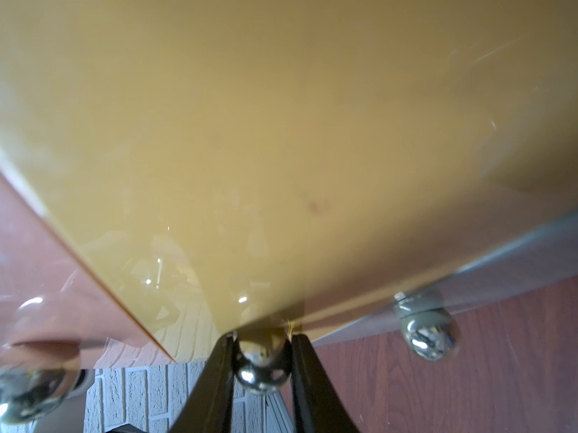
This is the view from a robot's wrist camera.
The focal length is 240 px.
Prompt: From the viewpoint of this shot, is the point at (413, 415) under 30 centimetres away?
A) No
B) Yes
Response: B) Yes

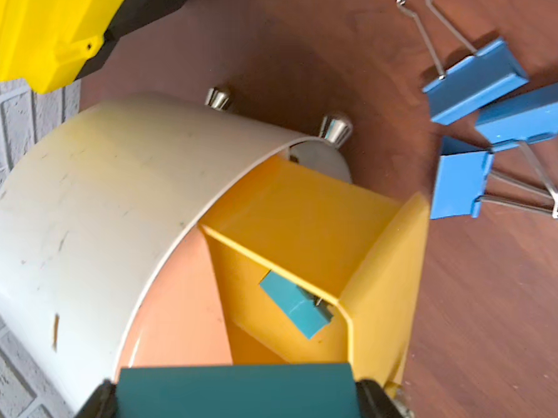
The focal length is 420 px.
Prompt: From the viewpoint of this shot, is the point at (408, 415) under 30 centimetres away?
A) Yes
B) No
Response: B) No

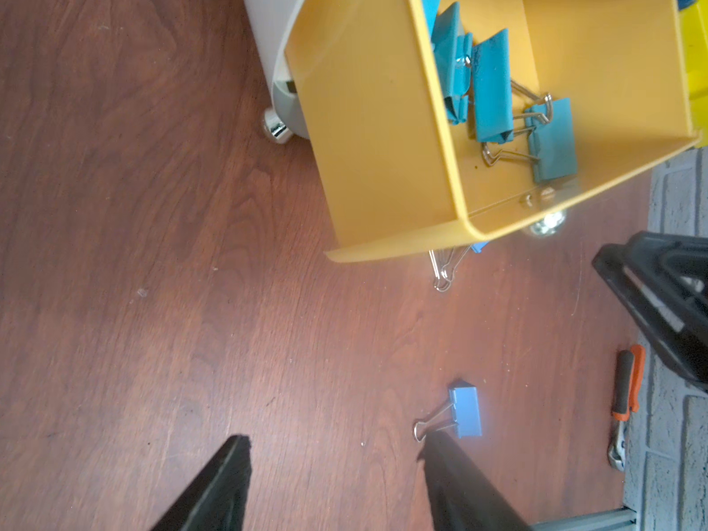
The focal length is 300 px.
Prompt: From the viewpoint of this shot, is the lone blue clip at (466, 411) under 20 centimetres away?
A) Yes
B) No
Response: B) No

